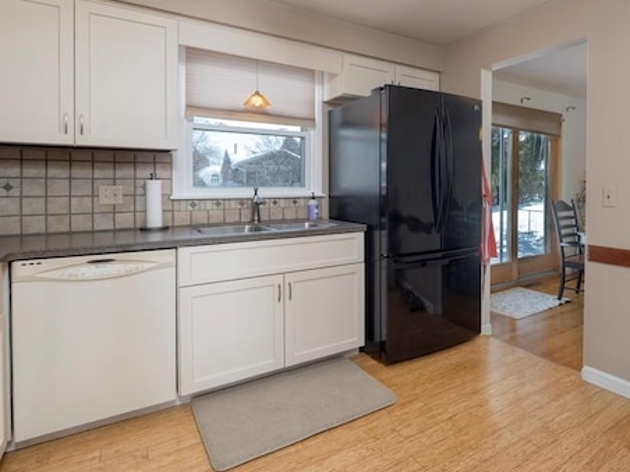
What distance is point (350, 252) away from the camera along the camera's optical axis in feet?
9.03

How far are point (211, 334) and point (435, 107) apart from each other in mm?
2061

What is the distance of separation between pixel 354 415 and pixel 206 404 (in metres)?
0.83

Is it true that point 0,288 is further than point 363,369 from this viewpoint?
No

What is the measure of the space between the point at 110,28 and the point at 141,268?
1334mm

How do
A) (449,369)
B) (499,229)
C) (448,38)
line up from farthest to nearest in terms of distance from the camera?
(499,229), (448,38), (449,369)

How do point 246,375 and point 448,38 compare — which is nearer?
point 246,375

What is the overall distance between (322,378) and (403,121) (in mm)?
1757

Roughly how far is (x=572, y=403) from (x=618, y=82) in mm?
1899

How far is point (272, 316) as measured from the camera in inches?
99.0

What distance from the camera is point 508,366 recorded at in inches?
103

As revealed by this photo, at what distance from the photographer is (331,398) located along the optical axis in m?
2.33

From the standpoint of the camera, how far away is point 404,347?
273 centimetres

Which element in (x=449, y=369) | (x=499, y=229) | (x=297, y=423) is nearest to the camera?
(x=297, y=423)

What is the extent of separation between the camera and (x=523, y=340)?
303cm

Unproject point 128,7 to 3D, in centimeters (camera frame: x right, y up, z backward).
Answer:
(-105, 131, -238)

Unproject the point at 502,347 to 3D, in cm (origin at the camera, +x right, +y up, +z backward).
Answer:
(146, -86, -293)

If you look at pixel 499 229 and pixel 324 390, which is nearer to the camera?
pixel 324 390

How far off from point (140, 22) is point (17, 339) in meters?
1.74

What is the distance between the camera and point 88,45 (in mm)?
2264

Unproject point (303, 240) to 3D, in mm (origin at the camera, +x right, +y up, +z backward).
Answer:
(-60, -22, -2568)

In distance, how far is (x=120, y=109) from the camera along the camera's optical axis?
7.72ft

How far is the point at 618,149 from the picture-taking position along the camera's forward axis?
2.12m
